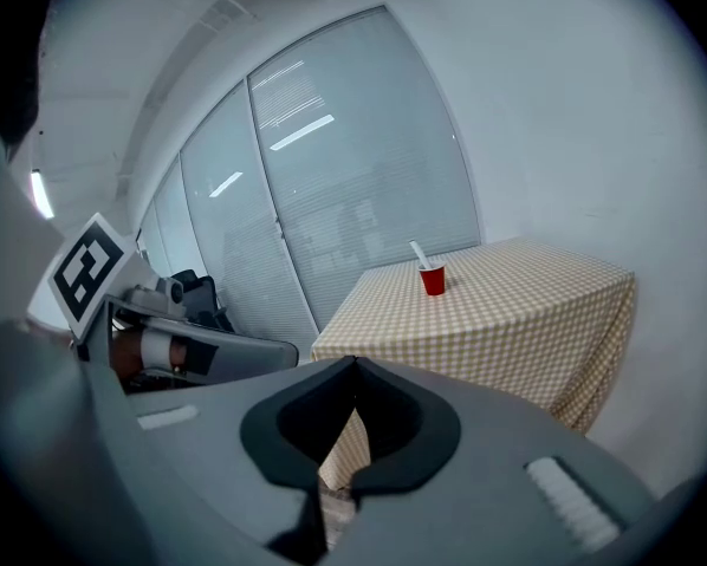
Q1. Quick sanity check: the cup at column 433, row 281 more than 20 cm out from the camera? Reply YES or NO.
A1. YES.

Q2. Quick sanity check: point column 357, row 118 more than 50 cm out from the camera? Reply YES or NO.
A2. YES.

Q3. Quick sanity check: point column 298, row 311 more than 54 cm out from the camera? Reply YES or NO.
A3. YES.

Q4. Quick sanity check: point column 485, row 188 more than 100 cm out from the camera? Reply YES or NO.
A4. NO.

Q5. Quick sanity check: point column 346, row 310 more than 22 cm out from the camera? Reply YES or NO.
A5. YES.

Q6. Quick sanity check: point column 401, row 116 more than 130 cm out from the camera? Reply YES or NO.
A6. NO.

Q7. What's the as-the-crow-flies distance from point column 383, row 106 to the cup at column 433, row 281, in cm? Reply in plain English.
A7. roughly 87.7 cm

Q8. Say the depth of point column 383, row 106. Give it in cm. Reply in plain English.
A8. I'd estimate 62.8 cm.

